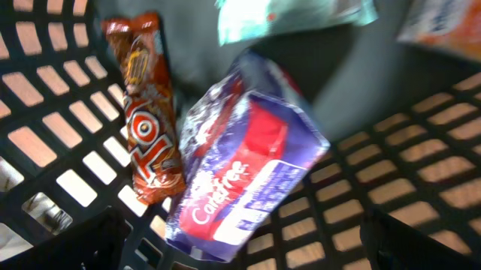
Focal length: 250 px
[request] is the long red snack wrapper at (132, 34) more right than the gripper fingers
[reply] No.
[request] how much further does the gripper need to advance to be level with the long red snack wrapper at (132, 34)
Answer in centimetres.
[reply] 16.1 cm along the approach axis.
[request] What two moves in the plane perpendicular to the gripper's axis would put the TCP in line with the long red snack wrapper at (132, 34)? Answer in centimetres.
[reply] Move 9.6 cm left and 5.8 cm up.
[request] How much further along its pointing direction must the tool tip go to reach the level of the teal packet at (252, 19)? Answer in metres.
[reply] I'd say 0.136 m.
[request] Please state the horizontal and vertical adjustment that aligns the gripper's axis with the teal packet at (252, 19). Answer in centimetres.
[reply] Move 0.9 cm right and 7.0 cm up.
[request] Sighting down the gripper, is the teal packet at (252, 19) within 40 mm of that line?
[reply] No.
